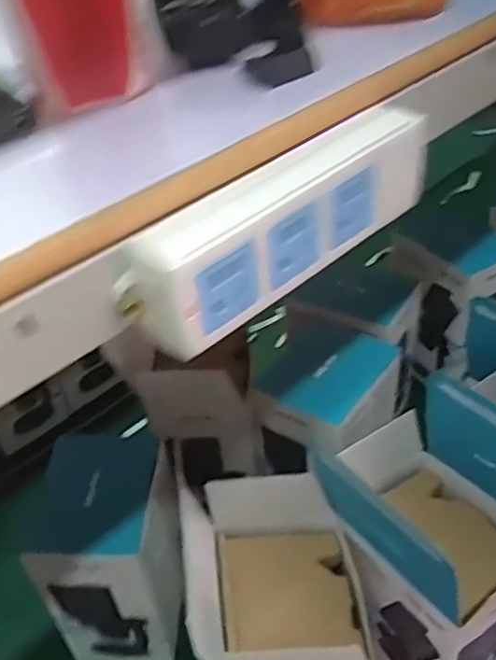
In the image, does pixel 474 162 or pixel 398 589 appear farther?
pixel 474 162

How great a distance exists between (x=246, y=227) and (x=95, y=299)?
0.069 metres

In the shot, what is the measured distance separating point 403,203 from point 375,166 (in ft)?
0.126

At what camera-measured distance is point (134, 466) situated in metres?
0.781

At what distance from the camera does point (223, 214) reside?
0.275 metres

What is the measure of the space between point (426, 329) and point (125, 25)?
748mm

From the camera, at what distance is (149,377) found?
2.335 feet

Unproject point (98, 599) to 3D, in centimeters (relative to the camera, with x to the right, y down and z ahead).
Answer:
(-15.1, 27.3, 62.7)

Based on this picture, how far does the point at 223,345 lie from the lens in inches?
31.97

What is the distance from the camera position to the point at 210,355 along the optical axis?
814 millimetres

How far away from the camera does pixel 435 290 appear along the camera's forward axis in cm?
93.5

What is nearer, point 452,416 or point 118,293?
point 118,293

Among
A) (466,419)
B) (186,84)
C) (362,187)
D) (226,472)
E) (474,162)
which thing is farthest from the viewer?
(474,162)

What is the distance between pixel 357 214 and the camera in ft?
1.072

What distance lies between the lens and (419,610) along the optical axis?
1.723 feet

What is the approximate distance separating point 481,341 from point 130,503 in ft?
1.445

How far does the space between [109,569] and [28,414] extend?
0.434 m

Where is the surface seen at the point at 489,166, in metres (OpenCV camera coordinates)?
(0.520, -0.346, 1.440)

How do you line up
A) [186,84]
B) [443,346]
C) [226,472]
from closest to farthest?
[186,84], [226,472], [443,346]

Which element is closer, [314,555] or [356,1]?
[356,1]

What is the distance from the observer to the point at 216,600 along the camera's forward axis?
1.675ft

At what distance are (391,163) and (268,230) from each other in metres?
0.091

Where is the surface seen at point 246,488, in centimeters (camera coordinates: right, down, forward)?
(-0.2, 14.2, 56.3)
